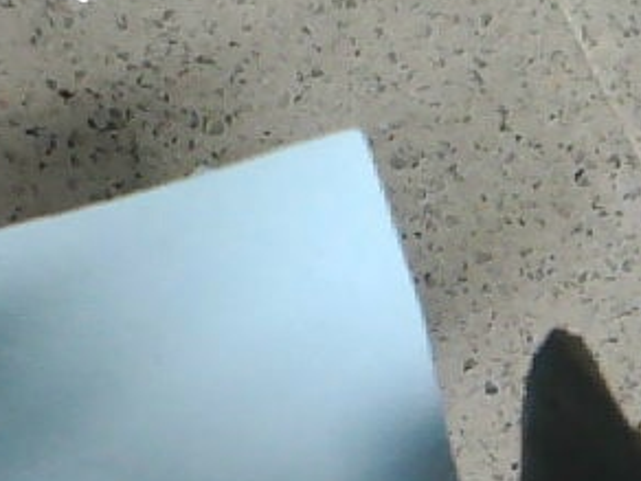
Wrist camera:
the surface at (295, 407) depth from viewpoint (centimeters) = 12.1
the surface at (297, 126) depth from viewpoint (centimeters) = 24.9
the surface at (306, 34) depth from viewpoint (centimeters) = 25.1
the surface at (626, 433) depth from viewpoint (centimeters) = 10.2
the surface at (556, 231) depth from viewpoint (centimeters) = 26.4
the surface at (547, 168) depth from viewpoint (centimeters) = 26.5
